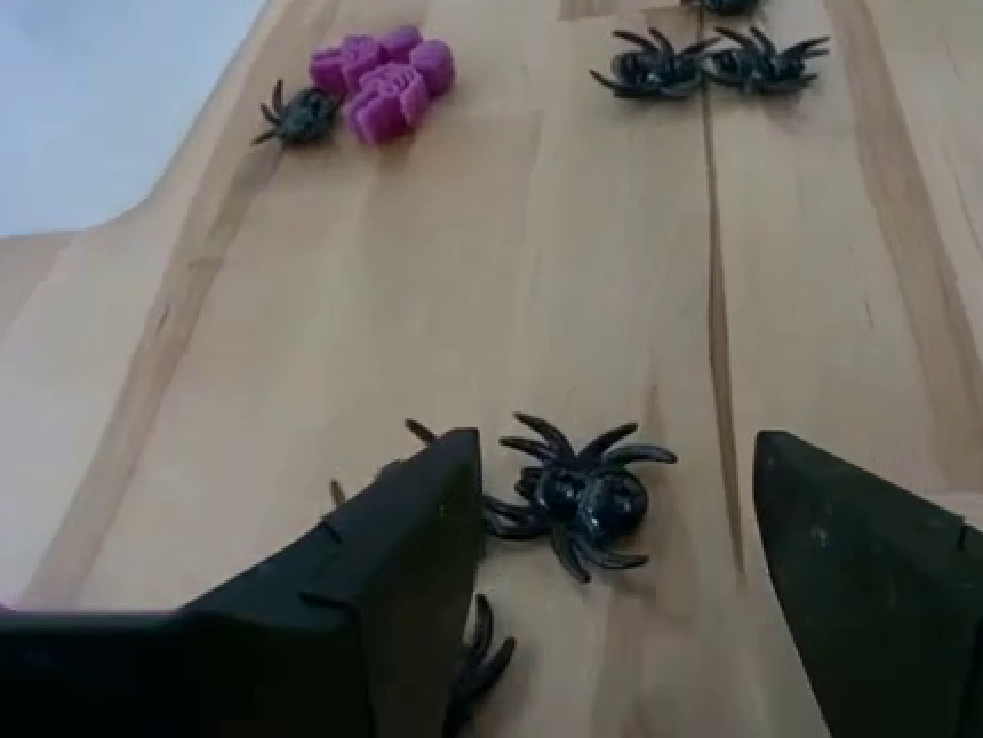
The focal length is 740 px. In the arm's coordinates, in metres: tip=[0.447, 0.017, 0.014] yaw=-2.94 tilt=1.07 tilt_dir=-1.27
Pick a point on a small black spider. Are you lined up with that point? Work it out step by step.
Small black spider: pixel (581, 496)
Spot straight below the gripper: (632, 513)
Offset right in the picture ≈ -0.008 m
Offset up in the picture ≈ 0.004 m
Picture right, in the arm's axes = (cos(yaw), sin(yaw)) = (cos(-2.94), sin(-2.94)) = (-0.980, -0.200)
Picture up, in the arm's axes = (-sin(yaw), cos(yaw)) = (0.200, -0.980)
Move = offset right × picture right + offset up × picture up = -0.008 × (-0.980, -0.200) + 0.004 × (0.200, -0.980) = (0.009, -0.002) m
Target = tip + move = (0.447, 0.017) + (0.009, -0.002) = (0.456, 0.015) m
Distance to move = √(0.009² + (-0.002)²) = 0.009 m
Lined up (within 0.02 m)? 0.009 < 0.02, so yes
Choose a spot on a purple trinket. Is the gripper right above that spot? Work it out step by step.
Purple trinket: pixel (387, 83)
Spot straight below the gripper: (632, 513)
Offset right in the picture ≈ -0.055 m
Offset up in the picture ≈ 0.125 m
Picture right, in the arm's axes = (cos(yaw), sin(yaw)) = (cos(-2.94), sin(-2.94)) = (-0.980, -0.200)
Picture up, in the arm's axes = (-sin(yaw), cos(yaw)) = (0.200, -0.980)
Move = offset right × picture right + offset up × picture up = -0.055 × (-0.980, -0.200) + 0.125 × (0.200, -0.980) = (0.079, -0.112) m
Target = tip + move = (0.447, 0.017) + (0.079, -0.112) = (0.526, -0.095) m
Distance to move = √(0.079² + (-0.112)²) = 0.137 m
Lined up (within 0.02 m)? 0.137 ≥ 0.02, so no
